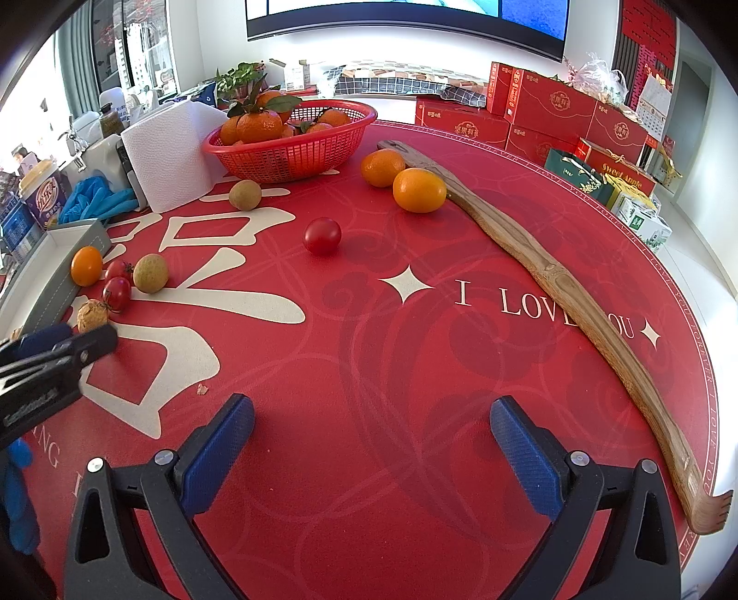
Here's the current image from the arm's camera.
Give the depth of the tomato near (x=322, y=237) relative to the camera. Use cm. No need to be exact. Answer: 16 centimeters
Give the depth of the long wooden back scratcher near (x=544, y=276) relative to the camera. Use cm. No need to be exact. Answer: 15 centimeters
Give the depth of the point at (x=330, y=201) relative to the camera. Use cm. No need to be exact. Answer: 21 centimeters
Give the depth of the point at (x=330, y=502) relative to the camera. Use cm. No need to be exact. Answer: 9 centimeters
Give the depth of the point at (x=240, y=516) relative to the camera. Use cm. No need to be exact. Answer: 8 centimeters
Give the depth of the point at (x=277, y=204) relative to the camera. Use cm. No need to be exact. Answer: 21 centimeters
